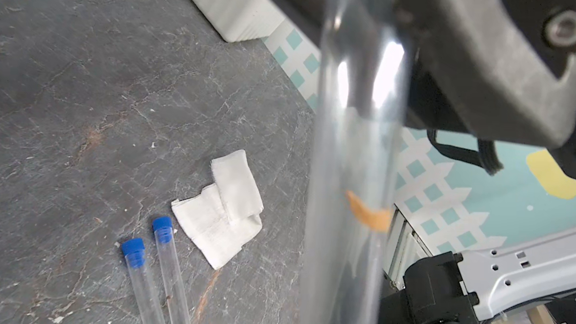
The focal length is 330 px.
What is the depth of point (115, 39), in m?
0.388
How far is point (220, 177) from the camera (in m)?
0.376
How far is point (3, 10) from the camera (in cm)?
30.7
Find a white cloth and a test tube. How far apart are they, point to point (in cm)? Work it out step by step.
White cloth: at (219, 234), depth ≈ 35.1 cm
Test tube: at (176, 303), depth ≈ 28.4 cm
Difference across the image ≈ 4.8 cm
Depth difference = 35.1 - 28.4 = 6.7 cm
Total distance = sqrt(difference across the image^2 + depth difference^2) = sqrt(4.8^2 + 6.7^2) = 8.2 cm
